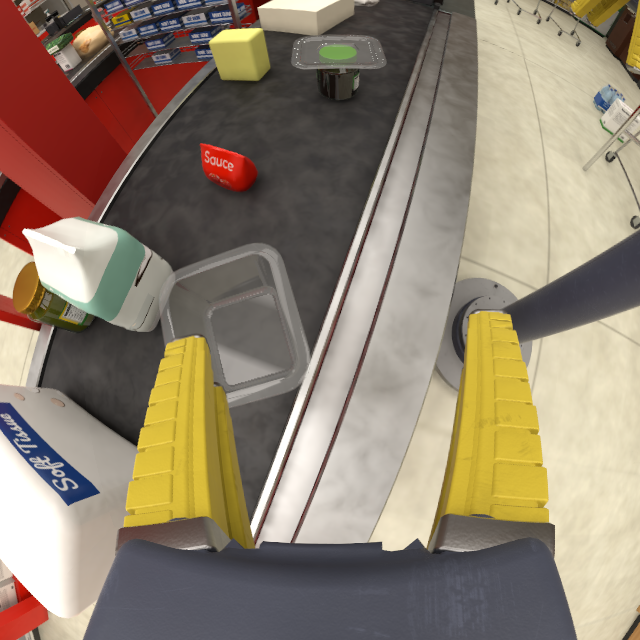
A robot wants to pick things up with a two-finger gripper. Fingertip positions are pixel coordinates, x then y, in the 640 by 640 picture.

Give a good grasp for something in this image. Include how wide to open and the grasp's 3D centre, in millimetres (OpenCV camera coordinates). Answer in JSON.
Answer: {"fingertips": [[199, 176], [221, 146]], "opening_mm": 72, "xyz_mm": [-184, -267, 443]}

